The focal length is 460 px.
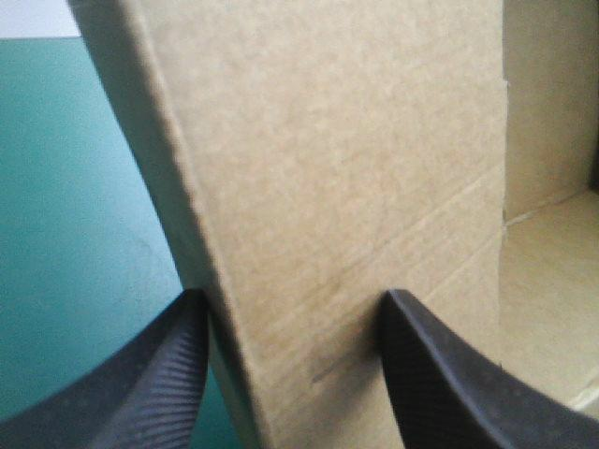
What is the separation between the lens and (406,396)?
10.0 cm

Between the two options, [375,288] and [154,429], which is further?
[375,288]

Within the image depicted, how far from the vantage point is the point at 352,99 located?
0.096 metres

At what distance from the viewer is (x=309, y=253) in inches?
3.89

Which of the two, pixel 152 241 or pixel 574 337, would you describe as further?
pixel 152 241

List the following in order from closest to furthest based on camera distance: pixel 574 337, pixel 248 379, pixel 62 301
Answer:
1. pixel 248 379
2. pixel 574 337
3. pixel 62 301

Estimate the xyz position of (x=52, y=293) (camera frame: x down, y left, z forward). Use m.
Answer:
(0.068, 0.178, 0.343)

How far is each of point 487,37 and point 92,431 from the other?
0.120m

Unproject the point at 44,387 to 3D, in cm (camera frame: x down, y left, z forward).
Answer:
(12.6, 16.9, 31.5)

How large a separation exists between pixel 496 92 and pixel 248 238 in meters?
0.085

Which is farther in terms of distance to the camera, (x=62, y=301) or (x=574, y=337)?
(x=62, y=301)

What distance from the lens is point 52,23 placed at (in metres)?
0.458

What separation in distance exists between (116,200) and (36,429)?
34.8 centimetres

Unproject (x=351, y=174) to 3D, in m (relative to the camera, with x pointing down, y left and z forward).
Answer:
(-0.006, -0.012, 0.101)

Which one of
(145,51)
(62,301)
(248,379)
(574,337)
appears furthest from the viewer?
(62,301)

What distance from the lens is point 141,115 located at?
0.278 feet

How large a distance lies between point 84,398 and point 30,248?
1.079ft

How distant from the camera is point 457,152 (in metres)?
0.123

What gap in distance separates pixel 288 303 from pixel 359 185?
1.19 inches

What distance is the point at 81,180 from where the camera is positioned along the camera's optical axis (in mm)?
389

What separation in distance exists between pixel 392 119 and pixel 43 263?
331mm

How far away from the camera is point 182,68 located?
7.3cm

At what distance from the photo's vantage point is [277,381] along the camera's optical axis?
103 millimetres
